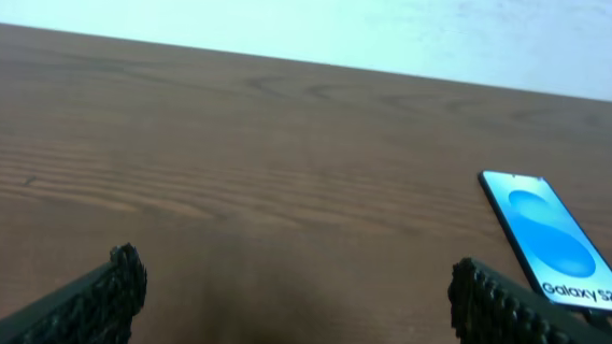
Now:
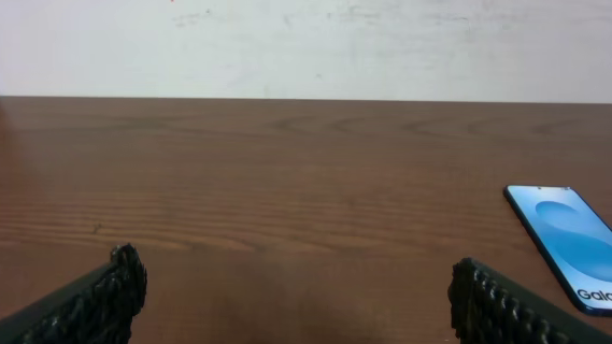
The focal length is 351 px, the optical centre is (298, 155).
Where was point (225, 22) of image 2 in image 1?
out of view
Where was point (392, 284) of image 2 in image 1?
[359, 265]
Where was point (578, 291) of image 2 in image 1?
[543, 285]
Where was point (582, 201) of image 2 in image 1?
[553, 193]
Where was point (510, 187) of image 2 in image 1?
[485, 173]
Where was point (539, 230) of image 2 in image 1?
[510, 219]
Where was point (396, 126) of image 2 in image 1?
[376, 97]
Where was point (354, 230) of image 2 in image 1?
[324, 205]
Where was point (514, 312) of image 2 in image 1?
on the gripper
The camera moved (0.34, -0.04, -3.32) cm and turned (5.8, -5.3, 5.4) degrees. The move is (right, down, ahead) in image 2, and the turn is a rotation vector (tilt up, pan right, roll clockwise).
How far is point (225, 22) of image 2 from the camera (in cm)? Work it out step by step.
Match in image 1: out of view, so can't triangulate
Depth by eye ≈ 54.8 cm
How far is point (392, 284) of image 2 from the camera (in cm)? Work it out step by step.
Match in image 1: (359, 265)
Lens distortion: small
Without the rotation = (359, 265) rotated by (-5.8, 5.3, -5.4) degrees = (409, 300)
Shift in x = 409 - 392 = 17 px
Pixels from centre = 409 - 298 = 111 px
Depth = (focal length · move right - pixels from centre · move ahead) / shift = (351 · 0.34 - 111 · (-3.32)) / 17 = (119.34 - (-368.52)) / 17 = 487.86 / 17 = 28.7 cm
